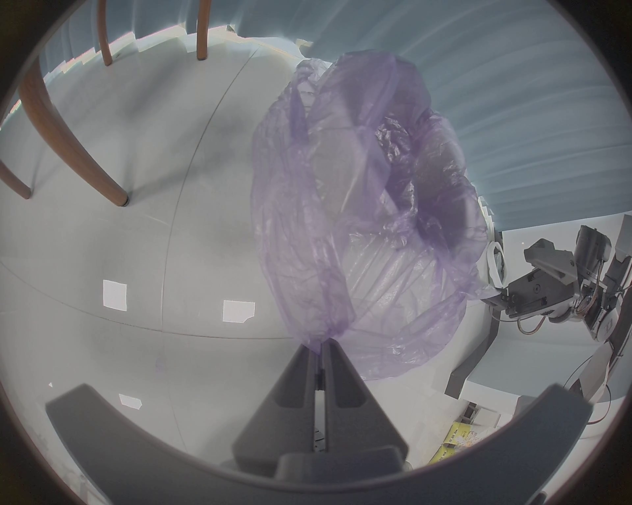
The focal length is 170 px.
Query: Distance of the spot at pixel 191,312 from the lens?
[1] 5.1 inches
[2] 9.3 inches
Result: 2
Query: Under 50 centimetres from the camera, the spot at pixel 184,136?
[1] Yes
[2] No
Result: 1
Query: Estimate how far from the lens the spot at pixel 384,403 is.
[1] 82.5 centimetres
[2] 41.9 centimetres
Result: 2
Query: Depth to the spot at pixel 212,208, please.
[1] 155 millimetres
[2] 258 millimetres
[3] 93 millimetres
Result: 2
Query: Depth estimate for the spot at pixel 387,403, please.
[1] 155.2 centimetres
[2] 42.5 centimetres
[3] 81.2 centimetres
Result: 2
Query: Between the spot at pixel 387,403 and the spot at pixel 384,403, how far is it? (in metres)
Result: 0.021 metres
